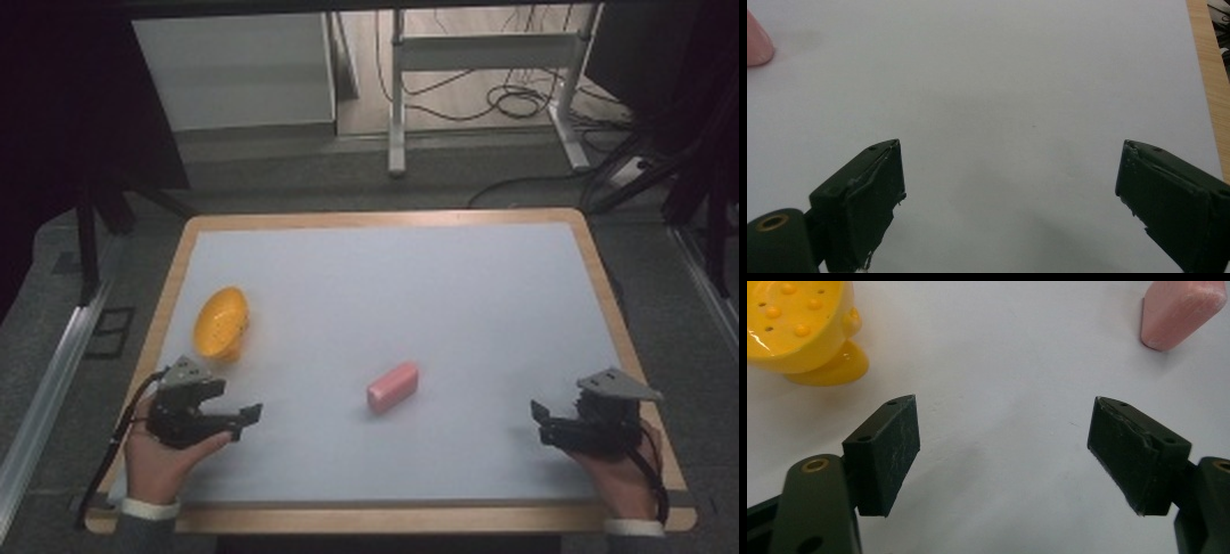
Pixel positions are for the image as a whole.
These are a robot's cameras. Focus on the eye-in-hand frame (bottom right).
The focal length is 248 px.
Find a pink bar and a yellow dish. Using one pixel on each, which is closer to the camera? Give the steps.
Pink bar: at (1180, 311), depth ≈ 17.7 cm
Yellow dish: at (800, 329), depth ≈ 13.7 cm
Compare the depths: 13.7 < 17.7
Answer: yellow dish
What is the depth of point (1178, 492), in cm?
7.2
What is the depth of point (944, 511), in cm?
12.8
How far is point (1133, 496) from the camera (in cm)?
7.9
